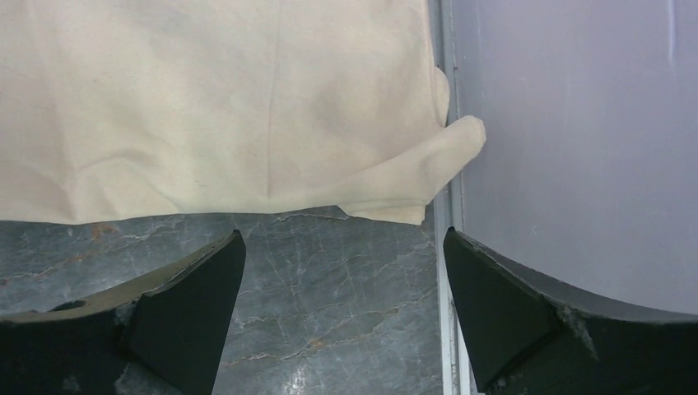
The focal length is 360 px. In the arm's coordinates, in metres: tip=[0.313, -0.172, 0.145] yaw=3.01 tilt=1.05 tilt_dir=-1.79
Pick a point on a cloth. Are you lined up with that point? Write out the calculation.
Cloth: at (190, 106)
Where the gripper would land if it went straight down: (318, 246)
Gap right in the picture ≈ -0.092 m
Gap up in the picture ≈ 0.094 m
Picture right, in the arm's axes = (cos(yaw), sin(yaw)) = (cos(3.01), sin(3.01)) = (-0.991, 0.131)
Picture up, in the arm's axes = (-sin(yaw), cos(yaw)) = (-0.131, -0.991)
Move = gap right × picture right + gap up × picture up = -0.092 × (-0.991, 0.131) + 0.094 × (-0.131, -0.991) = (0.079, -0.105) m
Target = tip + move = (0.313, -0.172) + (0.079, -0.105) = (0.392, -0.277) m
Length of the move = √(0.079² + (-0.105)²) = 0.131 m
Lined up (within 0.02 m)? 0.131 ≥ 0.02, so no
